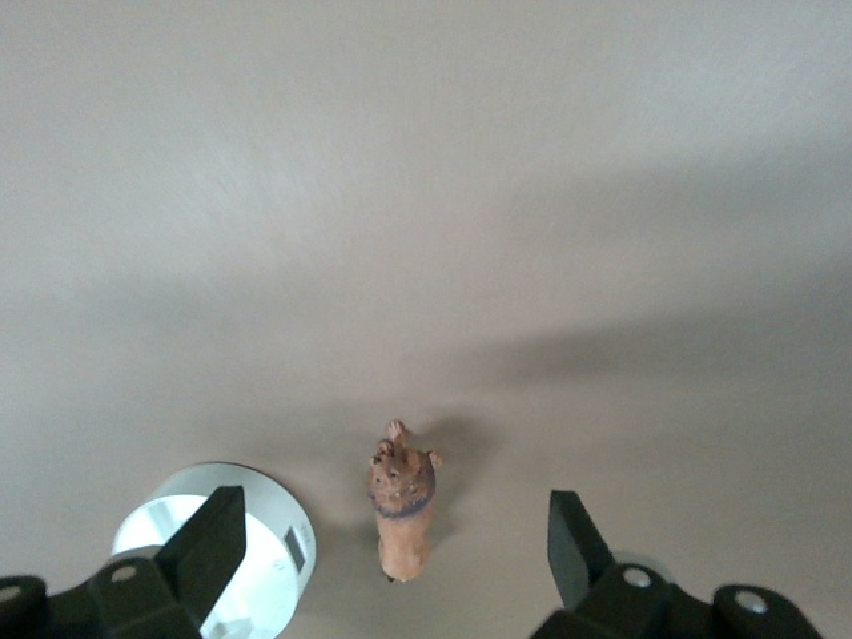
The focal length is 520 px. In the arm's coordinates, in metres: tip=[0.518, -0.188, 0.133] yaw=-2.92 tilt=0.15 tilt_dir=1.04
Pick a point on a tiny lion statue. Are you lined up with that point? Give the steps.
Tiny lion statue: pixel (401, 471)
Spot straight below the gripper: (437, 383)
Offset right in the picture ~ -0.011 m
Offset up in the picture ~ -0.023 m
Picture right, in the arm's axes = (cos(yaw), sin(yaw)) = (cos(-2.92), sin(-2.92)) = (-0.976, -0.220)
Picture up, in the arm's axes = (-sin(yaw), cos(yaw)) = (0.220, -0.976)
Move = offset right * picture right + offset up * picture up = -0.011 * (-0.976, -0.220) + (-0.023) * (0.220, -0.976) = (0.006, 0.025) m
Target = tip + move = (0.518, -0.188) + (0.006, 0.025) = (0.524, -0.163) m
Length of the move = sqrt(0.006**2 + 0.025**2) = 0.026 m
Lined up (within 0.02 m)? 0.026 >= 0.02, so no
